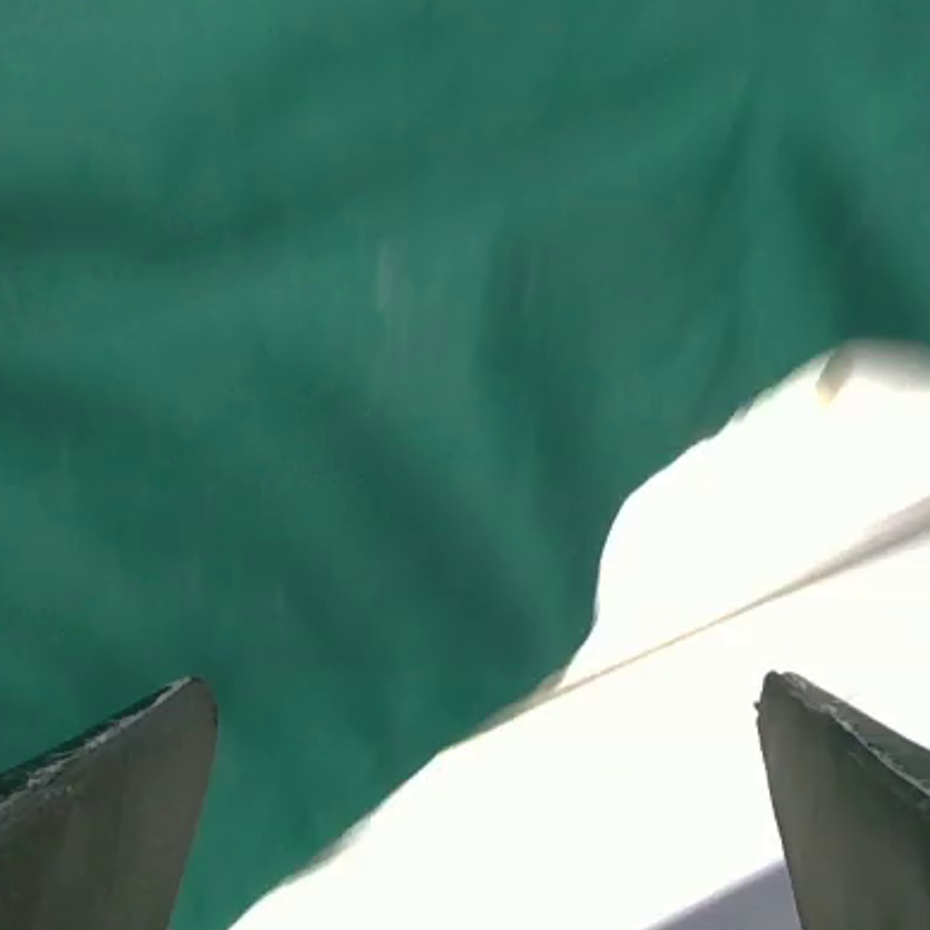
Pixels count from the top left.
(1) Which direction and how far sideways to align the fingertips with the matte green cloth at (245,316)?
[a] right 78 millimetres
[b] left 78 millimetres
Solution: [b] left 78 millimetres
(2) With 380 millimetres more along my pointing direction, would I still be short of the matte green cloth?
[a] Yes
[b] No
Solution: [b] No
